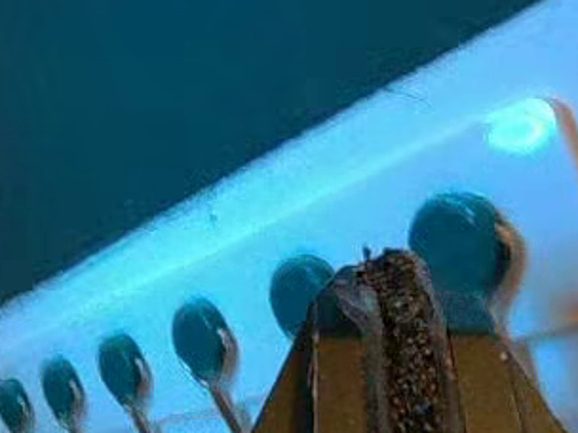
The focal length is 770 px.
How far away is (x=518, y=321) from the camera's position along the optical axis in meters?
0.129

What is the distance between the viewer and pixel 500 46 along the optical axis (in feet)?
0.412

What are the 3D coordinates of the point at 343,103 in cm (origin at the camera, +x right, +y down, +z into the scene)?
(1.1, -2.2, 15.0)

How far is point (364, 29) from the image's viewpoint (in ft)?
0.473

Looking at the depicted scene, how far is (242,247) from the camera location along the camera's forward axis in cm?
17.6

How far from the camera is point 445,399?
78 mm

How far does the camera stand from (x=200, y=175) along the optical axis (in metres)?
0.184

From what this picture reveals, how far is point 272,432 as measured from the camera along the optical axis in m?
0.076

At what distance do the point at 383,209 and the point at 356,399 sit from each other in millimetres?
71

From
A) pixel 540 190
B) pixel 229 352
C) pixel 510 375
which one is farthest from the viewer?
pixel 229 352

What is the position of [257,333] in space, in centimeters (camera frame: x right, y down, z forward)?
(-0.7, 2.6, 17.5)

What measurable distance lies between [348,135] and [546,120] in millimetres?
41

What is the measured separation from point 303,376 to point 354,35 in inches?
3.27

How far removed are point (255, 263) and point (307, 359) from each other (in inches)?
3.56

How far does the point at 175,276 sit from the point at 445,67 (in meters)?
0.093

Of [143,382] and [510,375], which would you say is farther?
[143,382]

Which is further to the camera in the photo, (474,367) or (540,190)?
(540,190)

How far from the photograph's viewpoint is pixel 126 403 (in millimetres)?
221

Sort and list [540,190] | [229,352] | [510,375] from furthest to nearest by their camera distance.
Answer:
[229,352] → [540,190] → [510,375]

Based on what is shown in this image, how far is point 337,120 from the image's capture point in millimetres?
152

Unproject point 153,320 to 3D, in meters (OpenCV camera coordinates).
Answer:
(-0.036, 0.027, 0.206)

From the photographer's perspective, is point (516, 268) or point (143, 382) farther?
point (143, 382)
